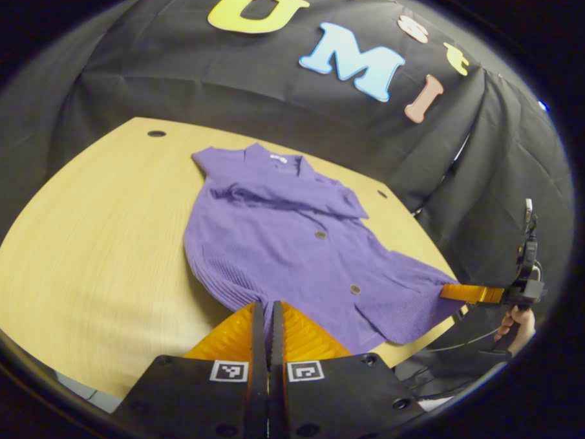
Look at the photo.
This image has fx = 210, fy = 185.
Is the surface at [167, 237] more than 10 cm from where the picture was taken? Reply YES or NO.

YES.

Give me the depth of the surface at [359, 143]. Answer in cm.

Roughly 84.1 cm from the viewpoint.

The pale wooden table @ [99, 240] or the purple ribbed button-front garment @ [294, 247], which one's closer?

The nearer one is the pale wooden table.

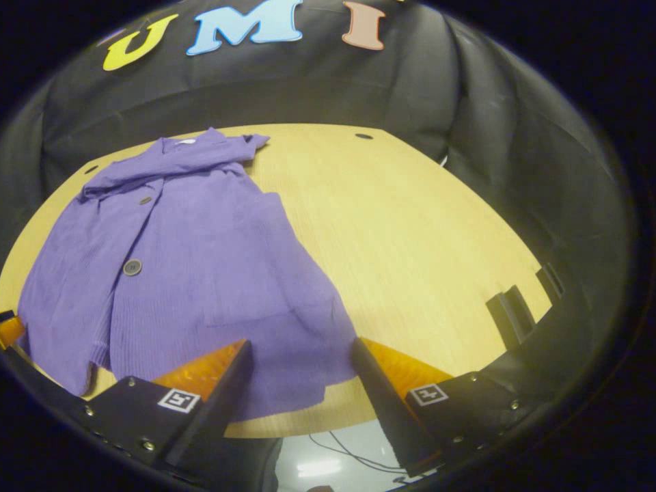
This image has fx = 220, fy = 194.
Is the surface at [260, 169] more than 50 cm from where the picture was taken? Reply YES or NO.

NO.

Give me the depth of the surface at [454, 301]. Answer in cm.

Roughly 18.1 cm from the viewpoint.

The surface at [359, 226] or the surface at [310, 296], which one's closer?

The nearer one is the surface at [310, 296].

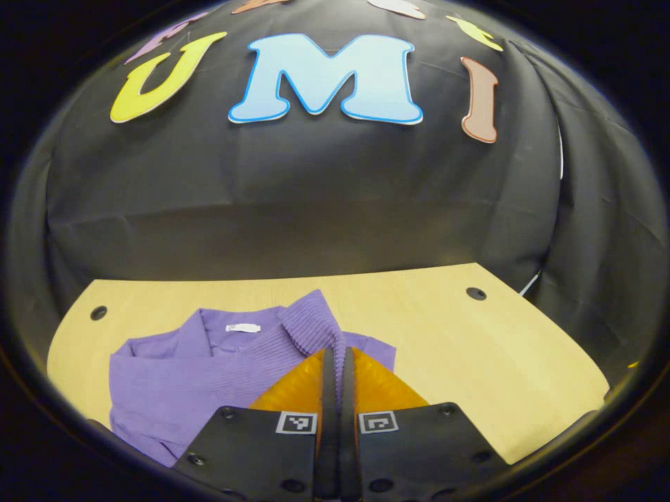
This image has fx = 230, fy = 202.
Is the wooden table @ [491, 355] more than 60 cm from where the picture was taken? Reply YES or NO.

NO.

Give me the depth of the surface at [485, 271]. Answer in cm.

Roughly 55.0 cm from the viewpoint.

The purple knitted garment @ [184, 380] or the surface at [392, 127], which one's closer?

The nearer one is the purple knitted garment @ [184, 380].

